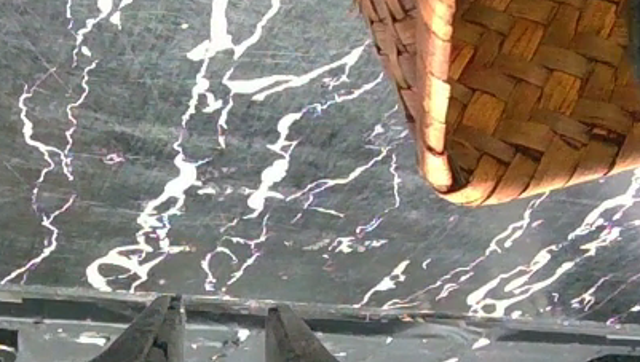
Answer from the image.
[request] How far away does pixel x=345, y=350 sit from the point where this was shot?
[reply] 41.0 centimetres
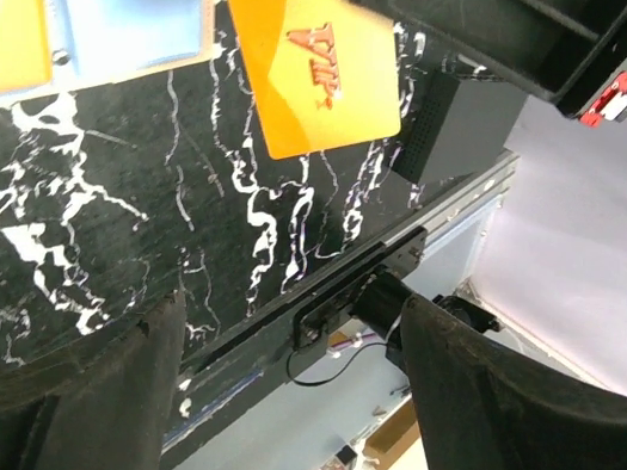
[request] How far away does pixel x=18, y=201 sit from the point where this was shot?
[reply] 24.3 centimetres
